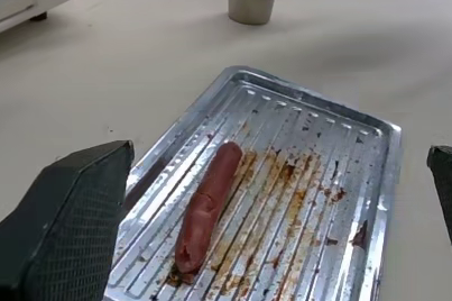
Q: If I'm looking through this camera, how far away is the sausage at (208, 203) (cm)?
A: 23.7
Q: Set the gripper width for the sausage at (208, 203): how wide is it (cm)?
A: 1.8
